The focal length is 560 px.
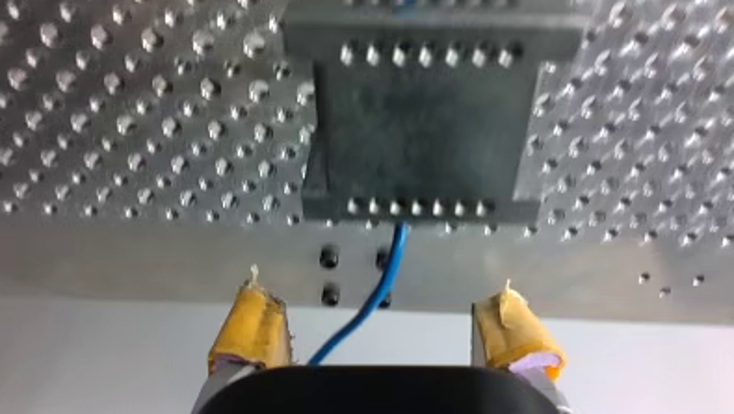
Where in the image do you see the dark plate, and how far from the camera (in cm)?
(422, 136), 11.8 cm

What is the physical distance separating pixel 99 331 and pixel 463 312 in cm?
22.2

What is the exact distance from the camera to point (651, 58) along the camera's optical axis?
8.89 inches

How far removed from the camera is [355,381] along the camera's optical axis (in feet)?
0.268

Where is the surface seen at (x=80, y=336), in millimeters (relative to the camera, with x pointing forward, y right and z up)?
(347, -177, -81)

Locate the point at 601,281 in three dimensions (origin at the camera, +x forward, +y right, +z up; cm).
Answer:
(30.4, 12.8, -4.1)

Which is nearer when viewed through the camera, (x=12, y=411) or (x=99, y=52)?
(x=99, y=52)

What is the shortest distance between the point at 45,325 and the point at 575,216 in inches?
12.32

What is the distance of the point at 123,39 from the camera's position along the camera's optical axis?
0.228m

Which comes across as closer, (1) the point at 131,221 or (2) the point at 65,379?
(1) the point at 131,221

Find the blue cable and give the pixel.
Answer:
[398, 249]

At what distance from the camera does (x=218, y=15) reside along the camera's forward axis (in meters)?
0.220

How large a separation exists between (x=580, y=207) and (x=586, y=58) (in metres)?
0.078

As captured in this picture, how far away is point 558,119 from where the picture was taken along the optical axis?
0.243 metres

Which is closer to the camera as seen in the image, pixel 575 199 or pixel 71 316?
pixel 575 199

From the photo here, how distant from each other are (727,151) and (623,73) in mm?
68

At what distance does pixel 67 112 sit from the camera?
0.249 m

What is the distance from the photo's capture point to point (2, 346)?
353 mm

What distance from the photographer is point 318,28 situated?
10.3cm
